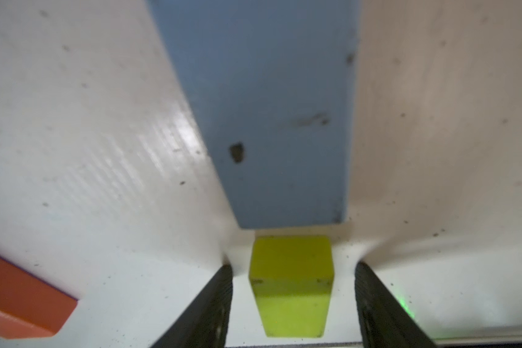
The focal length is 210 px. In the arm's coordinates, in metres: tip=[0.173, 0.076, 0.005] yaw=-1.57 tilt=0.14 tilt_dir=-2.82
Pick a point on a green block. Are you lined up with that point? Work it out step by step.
Green block: pixel (292, 269)
Going straight down, the gripper lands at: (292, 278)
Gap right in the image ~ -0.001 m
Gap up in the image ~ 0.027 m
Image right, in the arm's axes = (cos(yaw), sin(yaw)) = (cos(-1.57), sin(-1.57)) = (0.001, -1.000)
Image up, in the arm's axes = (-sin(yaw), cos(yaw)) = (1.000, 0.001)
Move = gap right * image right + gap up * image up = -0.001 * (0.001, -1.000) + 0.027 * (1.000, 0.001) = (0.027, 0.001) m
Goal = tip + move = (0.173, 0.076) + (0.027, 0.001) = (0.200, 0.077) m
Length of the move = sqrt(0.027**2 + 0.001**2) = 0.027 m
Lined up (within 0.02 m)? 0.027 >= 0.02, so no
